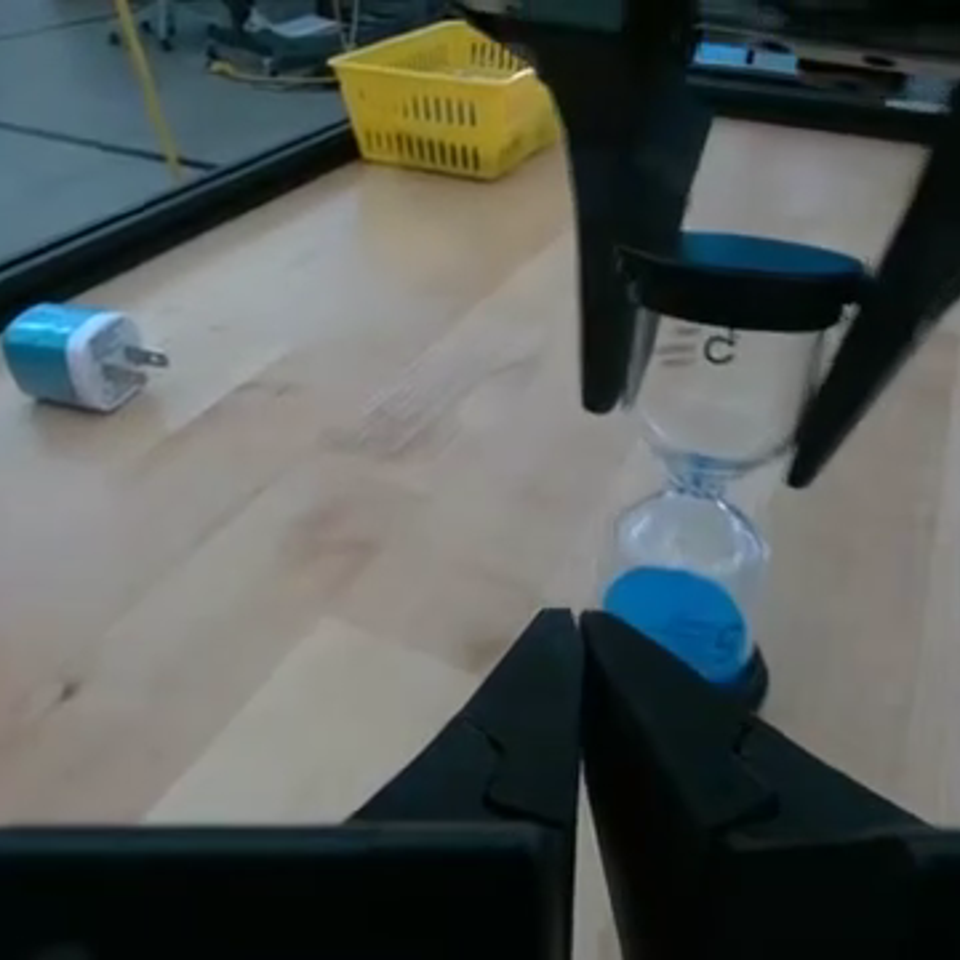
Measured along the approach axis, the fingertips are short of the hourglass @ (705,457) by 58mm.
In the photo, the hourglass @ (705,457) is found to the right of the gripper.
